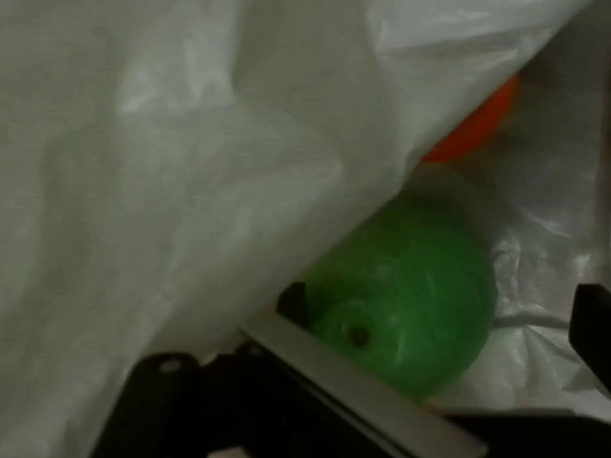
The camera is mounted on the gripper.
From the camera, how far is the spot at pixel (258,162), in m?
0.119 m

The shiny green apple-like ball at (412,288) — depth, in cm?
15.5 cm

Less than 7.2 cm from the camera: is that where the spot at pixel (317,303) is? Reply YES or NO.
NO

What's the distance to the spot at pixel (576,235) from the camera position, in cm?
18.4 cm

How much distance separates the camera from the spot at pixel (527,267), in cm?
19.6 cm

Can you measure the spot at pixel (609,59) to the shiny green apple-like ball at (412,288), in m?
0.107 m

